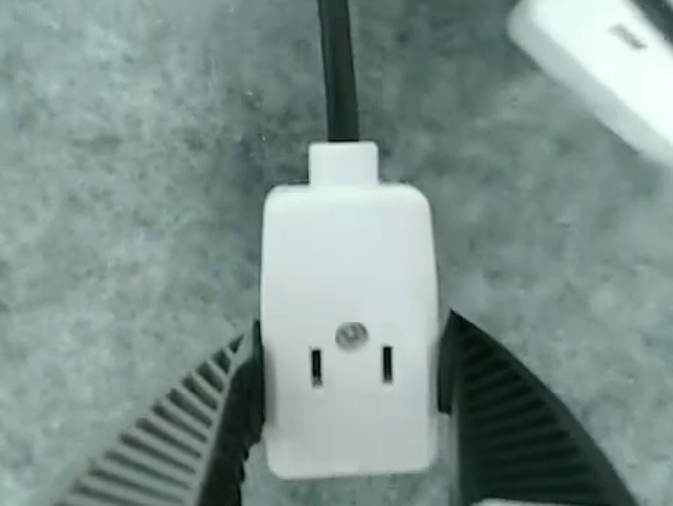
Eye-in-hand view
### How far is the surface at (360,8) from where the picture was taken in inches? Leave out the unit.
5.3

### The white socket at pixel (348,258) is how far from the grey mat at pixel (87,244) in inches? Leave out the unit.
2.4

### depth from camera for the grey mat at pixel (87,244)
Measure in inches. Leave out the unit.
5.5

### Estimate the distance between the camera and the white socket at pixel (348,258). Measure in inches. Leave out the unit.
4.4

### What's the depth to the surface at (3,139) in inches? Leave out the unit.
5.3

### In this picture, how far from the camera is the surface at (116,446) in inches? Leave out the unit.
3.6

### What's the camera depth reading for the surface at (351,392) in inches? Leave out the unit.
4.5

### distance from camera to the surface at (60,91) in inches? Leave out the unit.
5.3

